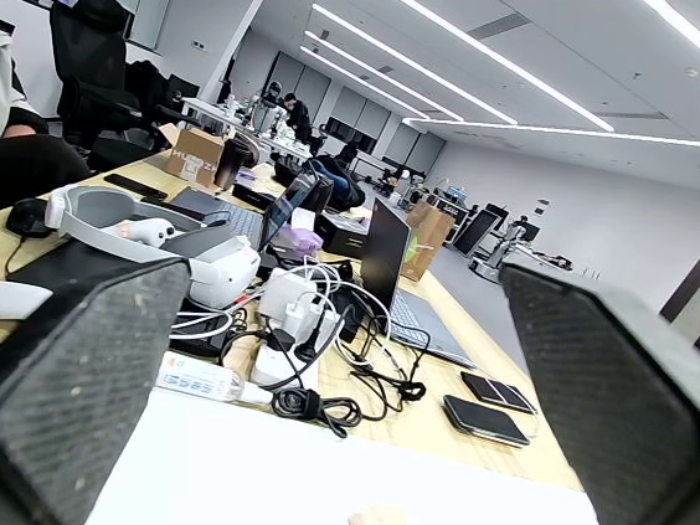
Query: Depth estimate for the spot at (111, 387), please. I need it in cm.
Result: 6.4 centimetres
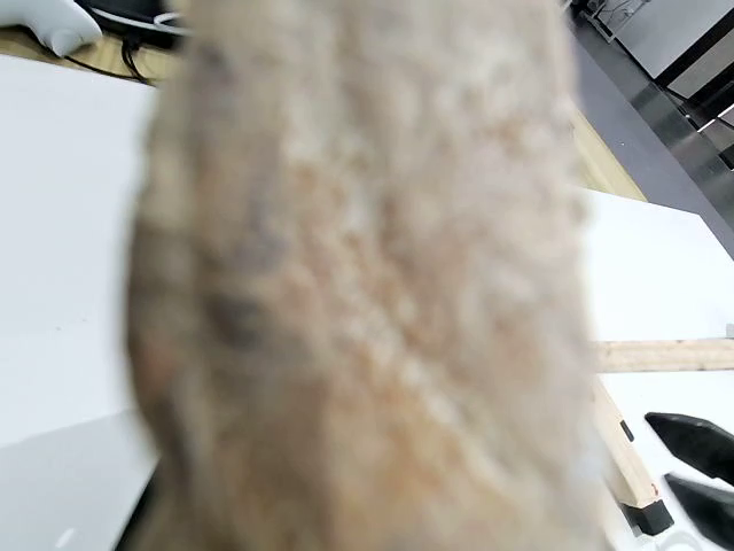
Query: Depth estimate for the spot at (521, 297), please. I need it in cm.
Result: 7.1 centimetres
